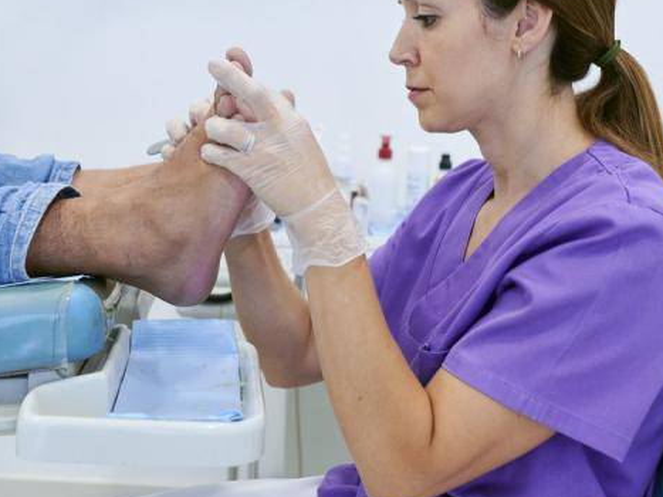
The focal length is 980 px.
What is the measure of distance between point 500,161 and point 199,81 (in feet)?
3.41

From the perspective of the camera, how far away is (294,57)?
1.94 metres

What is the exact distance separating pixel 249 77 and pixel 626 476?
1.64 ft

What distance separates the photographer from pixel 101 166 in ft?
6.51

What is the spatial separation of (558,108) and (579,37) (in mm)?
79

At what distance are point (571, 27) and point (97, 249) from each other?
50 centimetres

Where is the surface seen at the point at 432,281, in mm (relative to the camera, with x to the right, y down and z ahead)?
(108, 36, 1075)

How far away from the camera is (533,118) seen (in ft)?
3.24

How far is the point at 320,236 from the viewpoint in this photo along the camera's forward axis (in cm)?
89

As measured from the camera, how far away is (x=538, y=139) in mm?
993

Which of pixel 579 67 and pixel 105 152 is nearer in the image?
pixel 579 67

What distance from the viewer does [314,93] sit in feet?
6.40

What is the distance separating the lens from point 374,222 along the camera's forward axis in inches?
73.6

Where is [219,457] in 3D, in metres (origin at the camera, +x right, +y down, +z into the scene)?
(-0.09, 0.16, 0.75)

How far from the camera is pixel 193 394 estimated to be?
85 centimetres

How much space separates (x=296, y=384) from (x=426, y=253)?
22cm

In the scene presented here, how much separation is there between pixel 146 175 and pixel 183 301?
0.14 metres

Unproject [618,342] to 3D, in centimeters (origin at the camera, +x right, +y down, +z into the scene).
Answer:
(23, 8, 81)

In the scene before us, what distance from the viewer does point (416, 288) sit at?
42.8 inches

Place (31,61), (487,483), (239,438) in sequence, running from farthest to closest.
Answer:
(31,61), (487,483), (239,438)

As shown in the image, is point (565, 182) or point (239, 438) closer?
point (239, 438)

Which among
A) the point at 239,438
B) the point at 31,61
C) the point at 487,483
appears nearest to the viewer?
the point at 239,438

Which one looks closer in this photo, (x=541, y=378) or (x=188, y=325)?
(x=541, y=378)
